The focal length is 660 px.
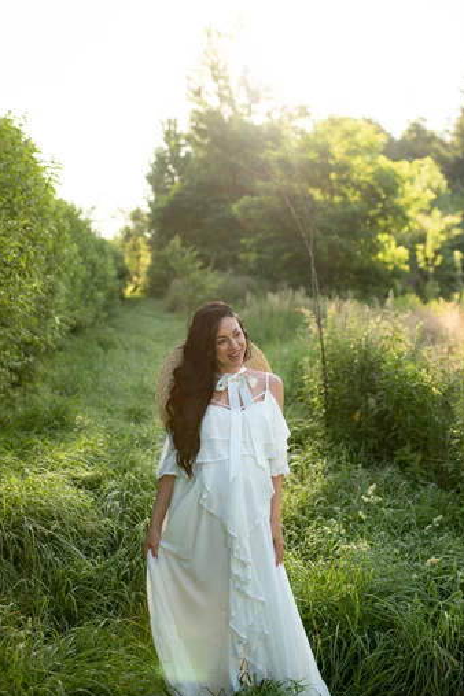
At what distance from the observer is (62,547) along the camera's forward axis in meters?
3.94

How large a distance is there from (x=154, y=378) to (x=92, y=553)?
571 cm

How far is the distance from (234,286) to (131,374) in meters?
12.2

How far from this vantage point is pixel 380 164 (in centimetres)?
1782

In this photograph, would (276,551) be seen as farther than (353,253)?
No

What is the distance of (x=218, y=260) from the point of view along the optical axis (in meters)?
26.9

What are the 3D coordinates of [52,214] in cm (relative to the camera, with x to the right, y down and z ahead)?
(-233, -174, 862)

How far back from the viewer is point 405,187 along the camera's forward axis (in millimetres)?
18200

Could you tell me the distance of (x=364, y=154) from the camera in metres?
17.9

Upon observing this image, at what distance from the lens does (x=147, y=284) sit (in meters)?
29.2

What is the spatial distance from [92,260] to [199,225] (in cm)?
1422

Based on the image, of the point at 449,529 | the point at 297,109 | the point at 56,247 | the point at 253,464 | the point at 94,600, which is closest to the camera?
the point at 253,464

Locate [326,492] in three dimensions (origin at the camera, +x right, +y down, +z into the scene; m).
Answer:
(0.73, 1.12, 5.15)

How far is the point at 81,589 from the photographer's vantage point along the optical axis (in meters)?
3.71

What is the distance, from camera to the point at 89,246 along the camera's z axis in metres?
14.9

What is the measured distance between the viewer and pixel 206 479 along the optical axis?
2.79 m

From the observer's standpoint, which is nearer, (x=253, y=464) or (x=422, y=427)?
(x=253, y=464)

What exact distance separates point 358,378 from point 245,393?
3790 millimetres

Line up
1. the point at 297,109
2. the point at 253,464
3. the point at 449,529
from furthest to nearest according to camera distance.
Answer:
the point at 297,109 → the point at 449,529 → the point at 253,464

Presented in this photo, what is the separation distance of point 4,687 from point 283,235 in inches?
716

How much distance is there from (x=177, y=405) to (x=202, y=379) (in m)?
0.16

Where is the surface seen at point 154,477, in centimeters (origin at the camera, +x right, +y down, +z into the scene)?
(-57, 96, 492)

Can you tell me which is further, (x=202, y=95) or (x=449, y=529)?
(x=202, y=95)
